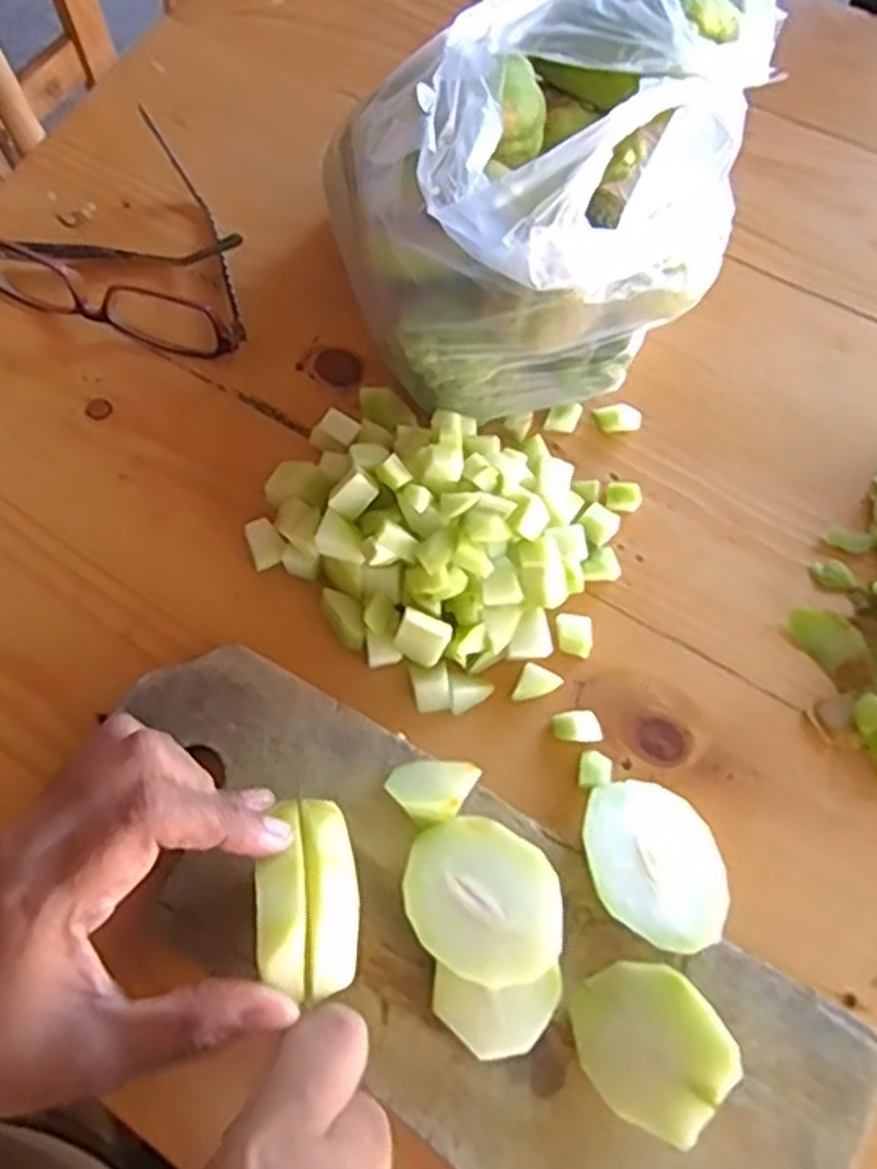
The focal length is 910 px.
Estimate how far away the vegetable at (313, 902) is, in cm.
26.5
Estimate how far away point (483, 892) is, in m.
0.281
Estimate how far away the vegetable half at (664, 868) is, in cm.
30.2
